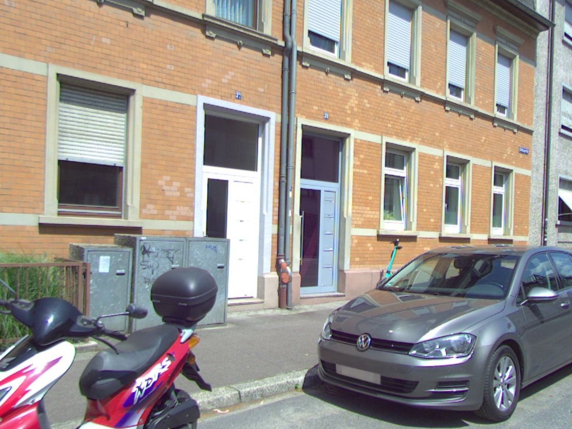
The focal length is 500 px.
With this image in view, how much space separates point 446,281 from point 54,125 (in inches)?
220

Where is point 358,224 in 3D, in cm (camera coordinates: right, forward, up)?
(153, 1069, -21)

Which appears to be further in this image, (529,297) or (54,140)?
(54,140)

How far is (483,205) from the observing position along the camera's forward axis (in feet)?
45.8

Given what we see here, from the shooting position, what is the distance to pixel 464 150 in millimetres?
13362

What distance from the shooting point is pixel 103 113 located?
24.3 feet

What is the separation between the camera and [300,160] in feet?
38.4

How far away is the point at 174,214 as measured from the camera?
796 cm

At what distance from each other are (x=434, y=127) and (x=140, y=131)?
7633mm

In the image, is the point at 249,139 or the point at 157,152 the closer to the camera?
the point at 157,152

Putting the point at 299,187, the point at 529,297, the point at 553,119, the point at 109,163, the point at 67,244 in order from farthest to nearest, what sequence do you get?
the point at 553,119, the point at 299,187, the point at 109,163, the point at 67,244, the point at 529,297

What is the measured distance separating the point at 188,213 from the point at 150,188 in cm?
75

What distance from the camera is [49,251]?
22.3 ft

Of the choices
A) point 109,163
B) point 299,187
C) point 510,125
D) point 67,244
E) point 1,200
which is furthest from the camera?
point 510,125

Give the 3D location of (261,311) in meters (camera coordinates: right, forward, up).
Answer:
(-0.43, 8.64, -1.61)

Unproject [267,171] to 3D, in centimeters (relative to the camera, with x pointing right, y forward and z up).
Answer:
(-34, 910, 75)

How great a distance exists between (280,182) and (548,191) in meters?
11.1

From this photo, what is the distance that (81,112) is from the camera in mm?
7218

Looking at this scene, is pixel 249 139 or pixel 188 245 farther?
pixel 249 139

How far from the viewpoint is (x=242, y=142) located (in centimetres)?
987

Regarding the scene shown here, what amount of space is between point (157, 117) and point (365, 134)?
4760 millimetres

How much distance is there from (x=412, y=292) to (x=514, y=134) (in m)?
11.6

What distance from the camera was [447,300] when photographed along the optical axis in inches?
180
